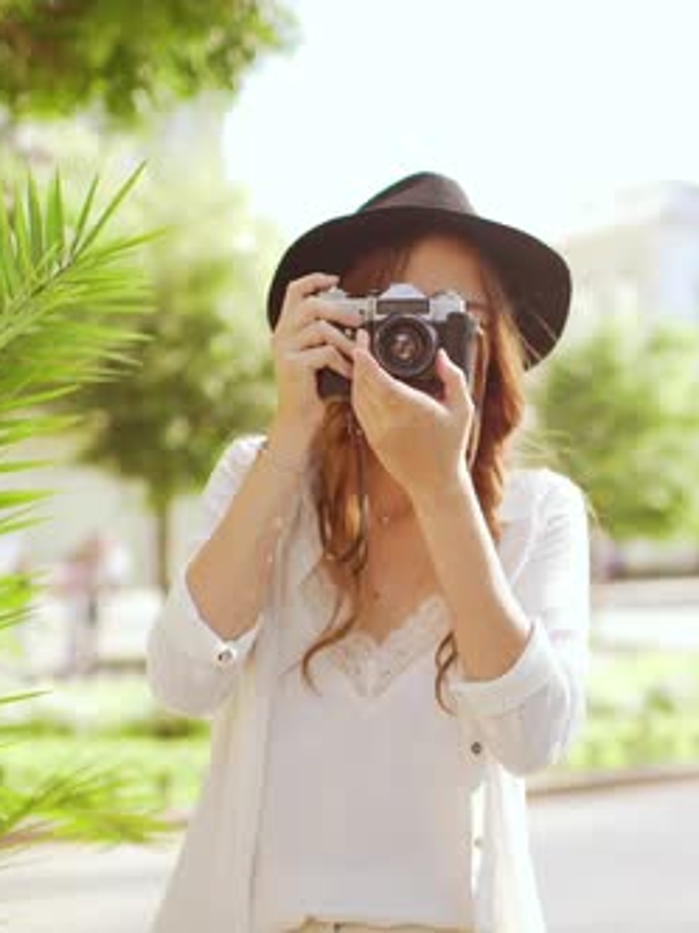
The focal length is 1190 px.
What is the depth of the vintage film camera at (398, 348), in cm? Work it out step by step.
Edge pixels: (318, 372), (477, 371)
Actual size ≈ 20.4 cm
Size in pixels = √((477 − 318)² + (372 − 371)²) = 159 px
Depth = focal length × actual size ÷ size in pixels = 1190 × 20.4 ÷ 159 = 152.7 cm
